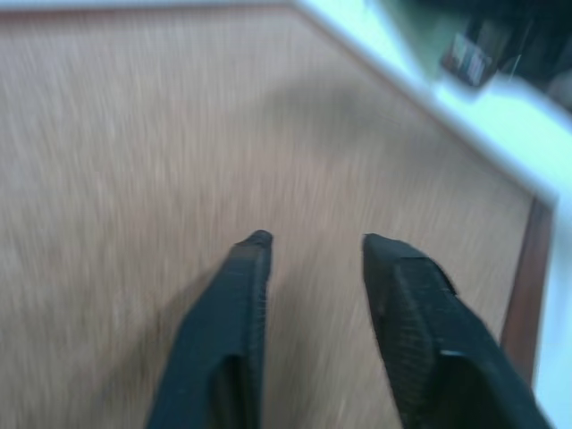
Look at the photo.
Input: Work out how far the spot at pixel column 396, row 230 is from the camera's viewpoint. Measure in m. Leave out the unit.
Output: 0.17
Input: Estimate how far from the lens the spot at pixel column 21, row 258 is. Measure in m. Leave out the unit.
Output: 0.09
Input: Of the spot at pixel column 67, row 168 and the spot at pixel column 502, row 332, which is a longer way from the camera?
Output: spot at pixel column 502, row 332
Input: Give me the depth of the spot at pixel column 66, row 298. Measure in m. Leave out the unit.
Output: 0.10
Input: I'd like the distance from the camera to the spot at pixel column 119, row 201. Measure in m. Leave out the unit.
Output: 0.13
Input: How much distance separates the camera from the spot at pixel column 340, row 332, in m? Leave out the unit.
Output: 0.11
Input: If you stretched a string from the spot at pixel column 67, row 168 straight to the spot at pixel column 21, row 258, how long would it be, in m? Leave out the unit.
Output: 0.04
